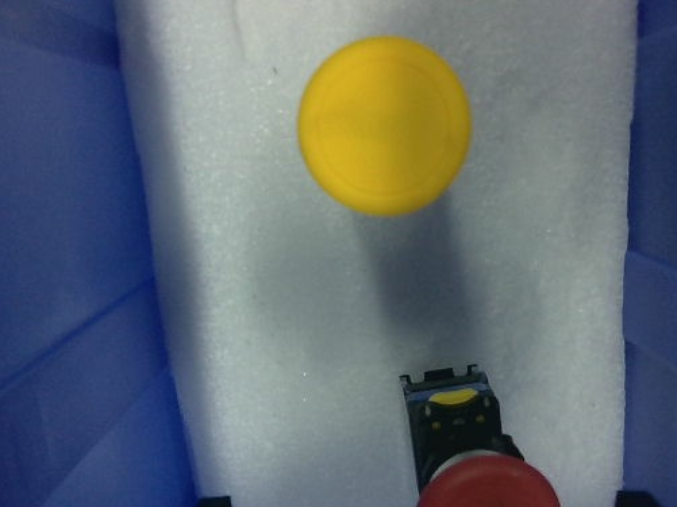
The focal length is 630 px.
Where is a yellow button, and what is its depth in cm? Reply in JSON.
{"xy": [385, 116], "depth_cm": 13.5}
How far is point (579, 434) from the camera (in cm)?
23.8
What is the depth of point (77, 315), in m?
0.17
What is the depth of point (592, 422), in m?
0.24
